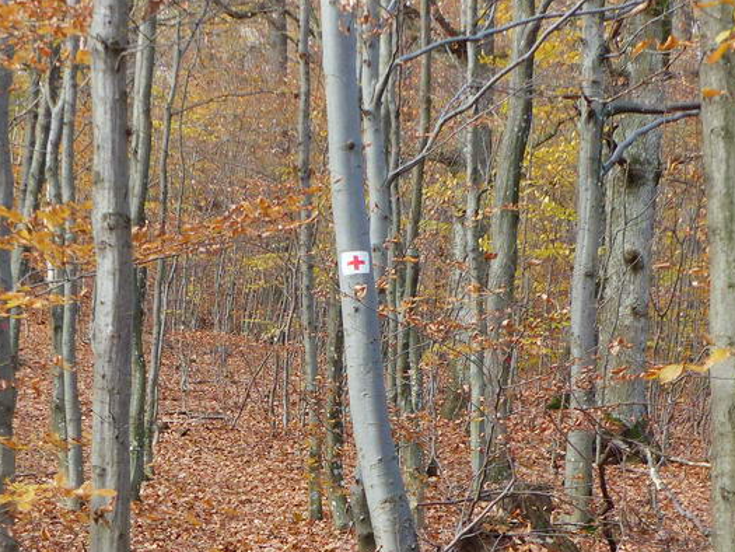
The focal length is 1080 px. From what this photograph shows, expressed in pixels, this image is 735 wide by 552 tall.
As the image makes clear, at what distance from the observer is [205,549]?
11403 mm

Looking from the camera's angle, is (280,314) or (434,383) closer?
(434,383)

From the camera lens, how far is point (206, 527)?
41.1 feet

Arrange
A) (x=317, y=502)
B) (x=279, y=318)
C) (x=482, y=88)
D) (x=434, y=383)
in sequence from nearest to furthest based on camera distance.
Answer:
(x=482, y=88), (x=434, y=383), (x=317, y=502), (x=279, y=318)

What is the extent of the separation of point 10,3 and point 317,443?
8.96 meters

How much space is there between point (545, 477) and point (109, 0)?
294 inches

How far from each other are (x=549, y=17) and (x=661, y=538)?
12.9 ft

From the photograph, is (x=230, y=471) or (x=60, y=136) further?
(x=230, y=471)

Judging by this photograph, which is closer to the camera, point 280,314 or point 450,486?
point 450,486

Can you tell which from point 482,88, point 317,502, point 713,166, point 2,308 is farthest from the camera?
point 317,502

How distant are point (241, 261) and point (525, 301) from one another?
17029 mm

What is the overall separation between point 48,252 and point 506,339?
415 centimetres

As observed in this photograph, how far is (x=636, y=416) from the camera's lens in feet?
32.7

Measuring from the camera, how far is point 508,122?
995cm

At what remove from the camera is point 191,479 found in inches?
631

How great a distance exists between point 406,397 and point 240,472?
4.16m

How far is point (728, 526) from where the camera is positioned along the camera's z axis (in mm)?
3478

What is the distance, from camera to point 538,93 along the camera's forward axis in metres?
10.9

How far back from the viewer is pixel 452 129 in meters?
13.2

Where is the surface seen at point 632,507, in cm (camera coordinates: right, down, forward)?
(218, 192, 893)

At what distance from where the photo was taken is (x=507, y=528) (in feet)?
26.5

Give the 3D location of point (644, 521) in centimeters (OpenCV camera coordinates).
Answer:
(218, 195, 853)

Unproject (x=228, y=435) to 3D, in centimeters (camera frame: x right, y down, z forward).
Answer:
(-276, 317, 2110)
